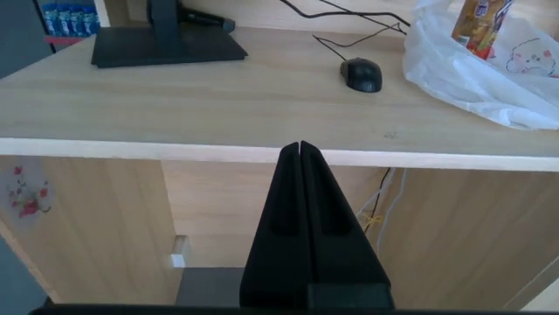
**Question:** If this were one lens of a stereo pair, which would show the smaller disparity between left and right images: the black mouse or the bottle located at (76,17)?
A: the bottle
B: the black mouse
**Answer:** A

**Question:** Reading this photo right to left, which comes first, the black mouse or the bottle located at (76,17)?
A: the black mouse
B: the bottle
**Answer:** A

**Question:** To drag the monitor stand located at (169,43) toward the middle of the image, which side of it do you hold, right or left?
A: left
B: right
**Answer:** B

**Question:** Suppose the image is mirrored across its horizontal midline. Is the bag located at (503,87) then right or left of centre?
A: left
B: right
**Answer:** B

**Question:** Suppose a light puff of air blows the bottle located at (76,17) slightly toward the camera's left. Do the bottle located at (76,17) and the black mouse end up closer together or further apart?
A: further apart
B: closer together
**Answer:** A

**Question:** To push the bag located at (503,87) aside, should the gripper travel along the right or left part of the frame?
A: right
B: left
**Answer:** A

